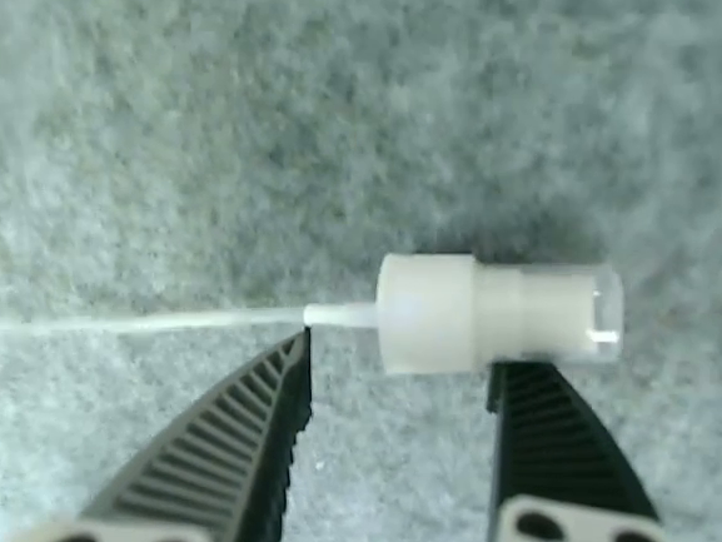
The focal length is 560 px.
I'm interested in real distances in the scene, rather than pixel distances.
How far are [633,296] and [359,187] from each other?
7.0 centimetres

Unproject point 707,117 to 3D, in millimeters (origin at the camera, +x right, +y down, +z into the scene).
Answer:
(72, -32, 117)

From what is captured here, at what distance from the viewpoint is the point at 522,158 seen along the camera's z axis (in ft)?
0.417

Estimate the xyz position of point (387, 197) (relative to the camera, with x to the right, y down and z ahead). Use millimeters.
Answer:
(6, -18, 136)

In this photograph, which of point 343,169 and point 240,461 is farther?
point 343,169

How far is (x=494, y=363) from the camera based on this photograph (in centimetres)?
12.5

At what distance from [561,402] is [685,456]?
2.55 inches

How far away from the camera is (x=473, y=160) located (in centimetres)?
12.9

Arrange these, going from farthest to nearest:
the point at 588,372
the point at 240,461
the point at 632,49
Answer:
the point at 588,372 > the point at 632,49 > the point at 240,461

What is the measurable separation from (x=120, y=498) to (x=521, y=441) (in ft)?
0.207

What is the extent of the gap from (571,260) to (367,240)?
0.161ft

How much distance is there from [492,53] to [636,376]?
8.5cm

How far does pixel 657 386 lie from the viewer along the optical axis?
0.457 ft

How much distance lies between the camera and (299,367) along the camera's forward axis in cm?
11.9

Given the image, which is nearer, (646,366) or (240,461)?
(240,461)

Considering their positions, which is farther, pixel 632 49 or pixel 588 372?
pixel 588 372

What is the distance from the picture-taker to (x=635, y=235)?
128 millimetres

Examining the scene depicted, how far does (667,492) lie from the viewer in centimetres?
14.9

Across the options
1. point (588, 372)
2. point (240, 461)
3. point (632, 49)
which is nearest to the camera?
point (240, 461)

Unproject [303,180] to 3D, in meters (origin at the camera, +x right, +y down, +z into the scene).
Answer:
(-0.014, -0.022, 0.138)

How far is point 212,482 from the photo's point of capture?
87 mm

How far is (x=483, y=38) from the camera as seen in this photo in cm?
12.0

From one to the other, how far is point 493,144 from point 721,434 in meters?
0.093
